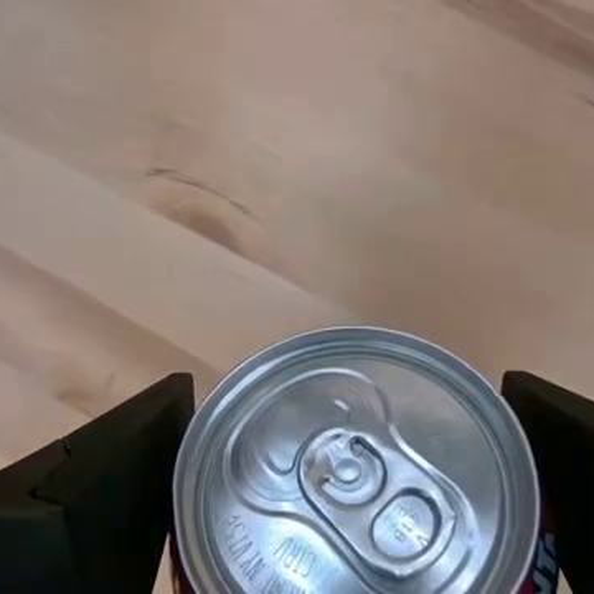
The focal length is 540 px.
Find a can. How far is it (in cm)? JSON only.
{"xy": [358, 487], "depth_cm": 8.1}
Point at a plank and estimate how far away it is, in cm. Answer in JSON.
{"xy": [200, 296], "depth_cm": 18.1}
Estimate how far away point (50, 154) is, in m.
0.182
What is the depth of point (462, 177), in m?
0.144
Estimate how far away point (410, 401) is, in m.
0.087
